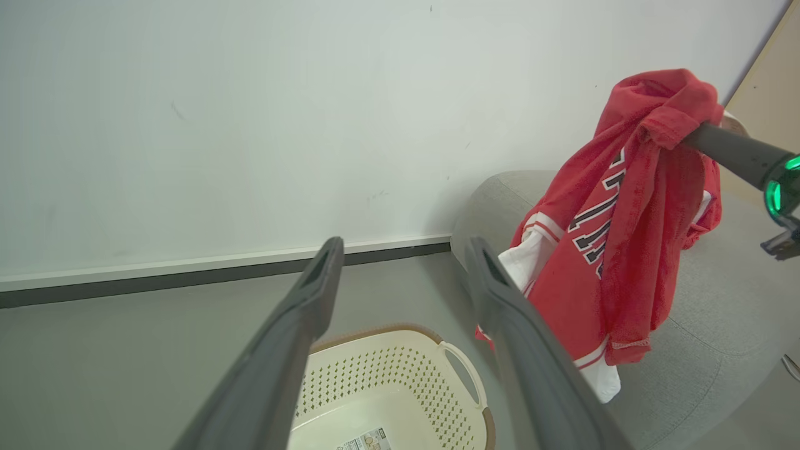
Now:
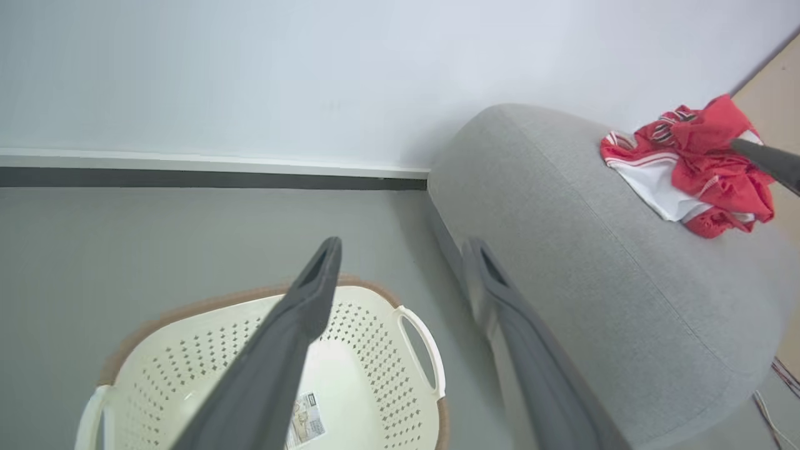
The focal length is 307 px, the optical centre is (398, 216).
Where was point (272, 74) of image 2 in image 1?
[325, 185]
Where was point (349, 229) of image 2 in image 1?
[393, 292]
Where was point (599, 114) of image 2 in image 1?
hidden
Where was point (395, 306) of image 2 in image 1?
[438, 342]
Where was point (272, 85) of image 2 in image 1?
[325, 192]
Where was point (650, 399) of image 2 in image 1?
[660, 389]
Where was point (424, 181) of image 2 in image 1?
[447, 244]
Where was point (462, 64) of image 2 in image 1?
[460, 150]
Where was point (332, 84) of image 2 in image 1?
[366, 184]
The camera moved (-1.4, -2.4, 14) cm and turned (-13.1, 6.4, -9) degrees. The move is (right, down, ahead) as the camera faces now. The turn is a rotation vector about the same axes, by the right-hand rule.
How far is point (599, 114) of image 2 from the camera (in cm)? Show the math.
In image 1: hidden, so can't triangulate
Depth by eye ≈ 83.3 cm
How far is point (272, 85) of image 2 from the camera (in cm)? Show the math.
In image 1: (325, 192)
Lens distortion: small
Without the rotation = (325, 192) rotated by (13.1, -6.4, 9) degrees = (294, 102)
Shift in x = 294 − 272 = 22 px
Pixels from centre = 294 − 398 = -104 px
Depth = (focal length × move right − pixels from centre × move ahead) ÷ shift = (307 × (-1.4) − (-104) × 14) ÷ 22 = (-429.8 − (-1456)) ÷ 22 = 1026.2 ÷ 22 = 46.6 cm
